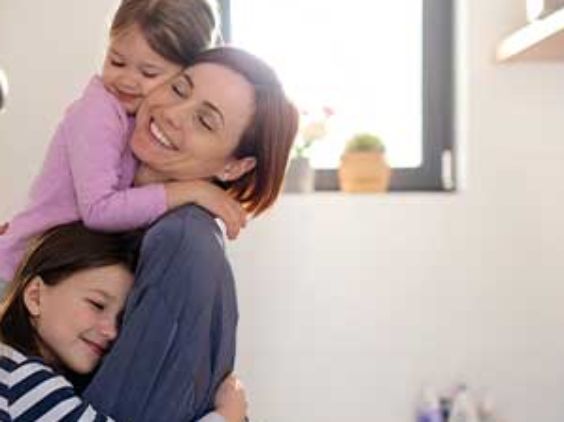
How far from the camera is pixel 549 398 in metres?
4.15

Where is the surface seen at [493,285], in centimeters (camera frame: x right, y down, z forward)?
(66, 24, 414)

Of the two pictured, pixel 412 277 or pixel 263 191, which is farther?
pixel 412 277

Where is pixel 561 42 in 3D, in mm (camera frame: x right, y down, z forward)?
(754, -461, 3622)

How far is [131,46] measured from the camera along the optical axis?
1923mm

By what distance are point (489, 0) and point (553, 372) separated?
46.5 inches

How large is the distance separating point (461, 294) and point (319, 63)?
88 cm

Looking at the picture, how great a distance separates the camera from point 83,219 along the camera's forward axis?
1848 mm

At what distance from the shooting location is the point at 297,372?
413 cm

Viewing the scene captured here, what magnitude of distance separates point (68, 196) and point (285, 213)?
2.20 m

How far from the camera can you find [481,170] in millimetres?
4127

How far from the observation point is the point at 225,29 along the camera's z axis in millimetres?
4270

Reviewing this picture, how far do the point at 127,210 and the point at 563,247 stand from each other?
8.45ft

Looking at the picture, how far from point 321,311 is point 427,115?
2.42 feet

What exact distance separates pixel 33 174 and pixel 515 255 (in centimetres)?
155

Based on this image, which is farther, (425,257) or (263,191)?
(425,257)

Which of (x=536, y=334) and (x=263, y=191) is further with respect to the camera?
(x=536, y=334)

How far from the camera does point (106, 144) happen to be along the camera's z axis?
1870 millimetres

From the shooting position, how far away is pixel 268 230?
411cm

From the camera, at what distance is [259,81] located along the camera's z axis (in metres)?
1.85

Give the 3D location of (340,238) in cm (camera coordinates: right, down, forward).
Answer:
(18, 9, 413)
